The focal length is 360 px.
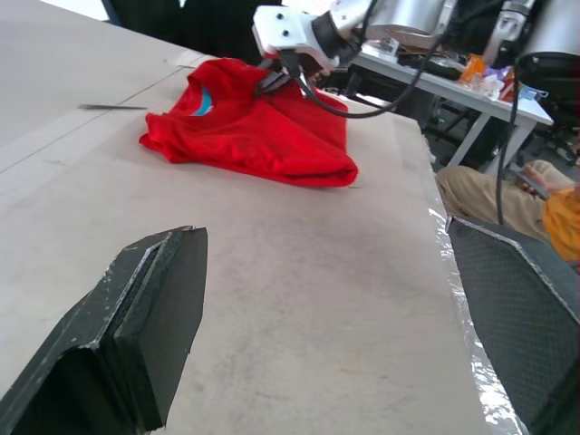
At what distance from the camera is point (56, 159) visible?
29.3 cm

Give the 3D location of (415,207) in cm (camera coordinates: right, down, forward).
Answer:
(13.8, -1.0, 39.4)

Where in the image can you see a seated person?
(526, 195)

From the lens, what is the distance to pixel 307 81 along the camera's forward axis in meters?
0.395

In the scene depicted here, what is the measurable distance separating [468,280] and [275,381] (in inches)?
5.37

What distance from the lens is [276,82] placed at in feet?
1.432

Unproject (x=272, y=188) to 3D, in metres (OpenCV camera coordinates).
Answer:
(-0.018, -0.027, 0.344)

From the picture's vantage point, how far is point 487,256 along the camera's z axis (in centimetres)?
8.2

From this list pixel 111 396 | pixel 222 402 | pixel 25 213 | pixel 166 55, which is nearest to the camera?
pixel 111 396

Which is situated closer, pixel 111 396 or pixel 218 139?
pixel 111 396

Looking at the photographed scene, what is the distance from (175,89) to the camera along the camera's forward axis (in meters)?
0.478

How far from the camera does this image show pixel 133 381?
6.0 cm

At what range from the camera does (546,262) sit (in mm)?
69

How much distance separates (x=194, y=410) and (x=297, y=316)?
8.6 centimetres

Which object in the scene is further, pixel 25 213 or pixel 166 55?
pixel 166 55

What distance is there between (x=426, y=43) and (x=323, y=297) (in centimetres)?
25.2

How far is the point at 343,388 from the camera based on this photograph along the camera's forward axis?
0.200 meters

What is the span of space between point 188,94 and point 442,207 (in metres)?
0.333
